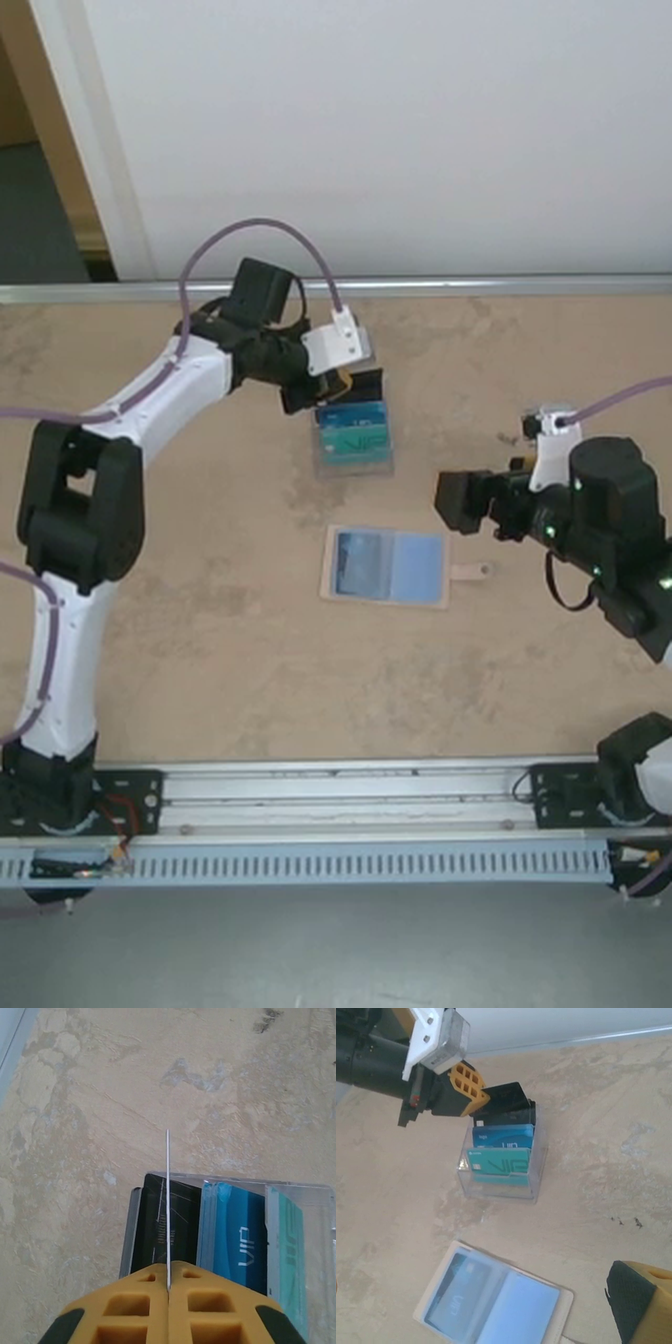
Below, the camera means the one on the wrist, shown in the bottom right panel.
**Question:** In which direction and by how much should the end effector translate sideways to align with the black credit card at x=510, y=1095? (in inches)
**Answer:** About 2 in to the right.

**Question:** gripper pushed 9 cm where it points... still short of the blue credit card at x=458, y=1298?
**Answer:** Yes.

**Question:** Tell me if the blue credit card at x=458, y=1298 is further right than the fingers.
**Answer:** No.

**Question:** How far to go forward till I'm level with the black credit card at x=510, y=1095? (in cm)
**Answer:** About 29 cm along the axis.

